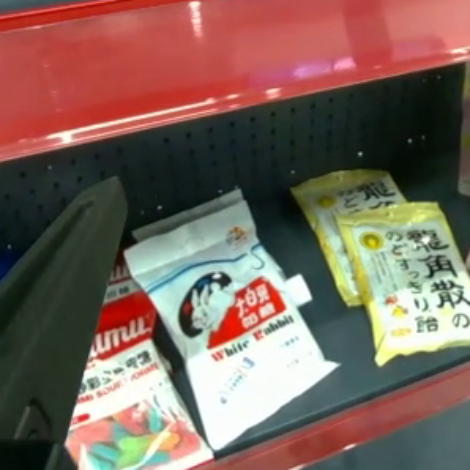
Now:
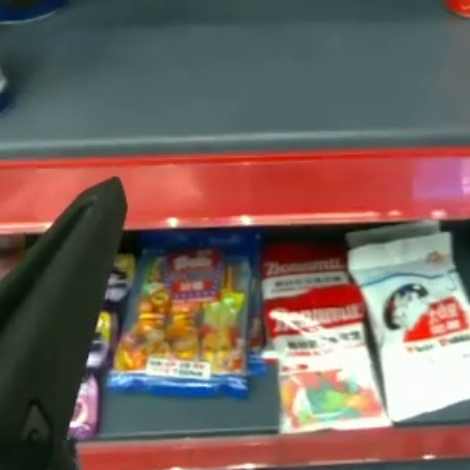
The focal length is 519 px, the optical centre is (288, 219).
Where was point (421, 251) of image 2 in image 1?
[219, 232]
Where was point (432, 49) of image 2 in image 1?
out of view
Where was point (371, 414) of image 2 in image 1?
[185, 450]
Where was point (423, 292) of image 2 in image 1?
[225, 280]
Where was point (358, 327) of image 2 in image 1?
[146, 345]
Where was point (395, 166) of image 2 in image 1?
out of view
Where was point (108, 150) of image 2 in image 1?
out of view
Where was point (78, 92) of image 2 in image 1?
out of view
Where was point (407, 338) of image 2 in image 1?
[213, 342]
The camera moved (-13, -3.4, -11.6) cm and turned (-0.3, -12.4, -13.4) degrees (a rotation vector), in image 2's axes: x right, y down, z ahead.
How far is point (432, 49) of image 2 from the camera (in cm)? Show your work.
Same point in image 1: out of view, so can't triangulate
Estimated depth ≈ 34.5 cm
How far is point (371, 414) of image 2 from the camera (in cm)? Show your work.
Same point in image 1: (185, 450)
Lens distortion: small
With the camera's turn undone = (185, 450) rotated by (0.3, 12.4, 13.4) degrees = (249, 424)
Shift in x = 249 − 371 = -122 px
Pixels from centre = 249 − 288 = -39 px
Depth = (focal length × move right − pixels from centre × move ahead) ÷ shift = (519 × (-13) − (-39) × (-11.6)) ÷ (-122) = (-6747 − 452.4) ÷ (-122) = -7199.4 ÷ (-122) = 59.0 cm
